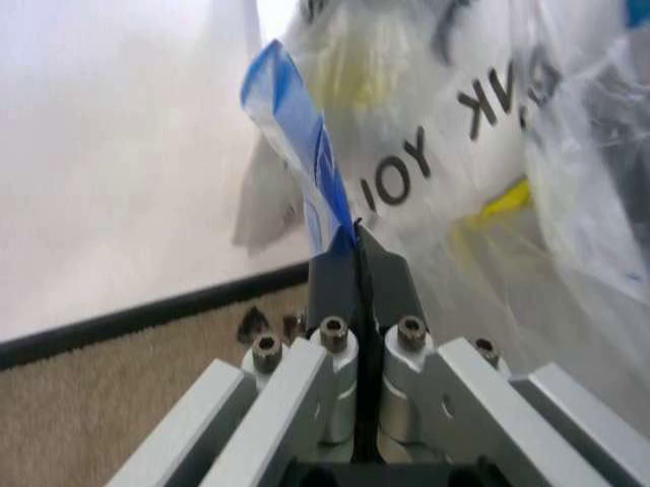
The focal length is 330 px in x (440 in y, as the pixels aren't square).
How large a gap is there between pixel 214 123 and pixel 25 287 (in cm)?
32.3

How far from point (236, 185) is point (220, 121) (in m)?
0.09

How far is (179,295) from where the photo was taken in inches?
22.99

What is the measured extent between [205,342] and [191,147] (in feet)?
0.98

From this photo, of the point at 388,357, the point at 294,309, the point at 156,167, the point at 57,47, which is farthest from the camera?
the point at 294,309

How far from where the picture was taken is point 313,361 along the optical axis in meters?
0.07

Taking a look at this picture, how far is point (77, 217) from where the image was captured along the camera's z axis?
1.396 feet

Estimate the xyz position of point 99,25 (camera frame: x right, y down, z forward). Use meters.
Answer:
(-0.217, -0.158, 0.317)

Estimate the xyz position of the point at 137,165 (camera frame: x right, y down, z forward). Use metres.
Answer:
(-0.234, -0.074, 0.415)

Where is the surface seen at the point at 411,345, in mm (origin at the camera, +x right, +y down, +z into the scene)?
(23, 20, 86)

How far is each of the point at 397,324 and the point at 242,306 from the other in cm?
60.1

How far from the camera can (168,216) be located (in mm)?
477

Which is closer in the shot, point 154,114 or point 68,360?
point 154,114

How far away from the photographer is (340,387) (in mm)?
85

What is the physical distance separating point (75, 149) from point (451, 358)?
445mm

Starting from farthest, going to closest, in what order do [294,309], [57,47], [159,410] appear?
[294,309], [159,410], [57,47]

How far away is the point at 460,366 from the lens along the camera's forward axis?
2.82 inches

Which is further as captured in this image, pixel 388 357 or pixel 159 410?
pixel 159 410

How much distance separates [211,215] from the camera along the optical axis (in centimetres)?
50.5

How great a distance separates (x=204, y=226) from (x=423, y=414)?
1.578 ft

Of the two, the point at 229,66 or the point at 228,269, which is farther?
the point at 228,269

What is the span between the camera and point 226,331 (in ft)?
2.06

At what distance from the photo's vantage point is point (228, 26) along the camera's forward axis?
36.0 cm
